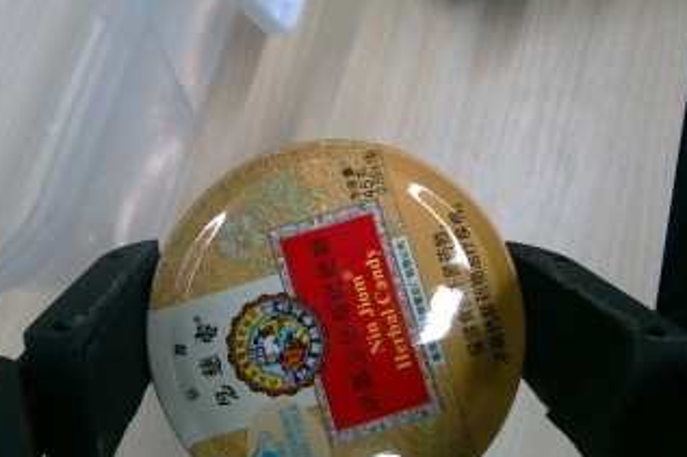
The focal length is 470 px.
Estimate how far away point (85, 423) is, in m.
0.067
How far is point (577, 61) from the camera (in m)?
0.236
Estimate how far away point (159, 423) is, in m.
0.207
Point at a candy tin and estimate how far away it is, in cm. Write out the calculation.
Location: (336, 312)
Endpoints: (150, 319), (523, 319)
Apparent size = 523 - 150 = 373 px
Actual size ≈ 6.5 cm
Depth = focal length × actual size / apparent size = 470 × 6.5 / 373 = 8.2 cm
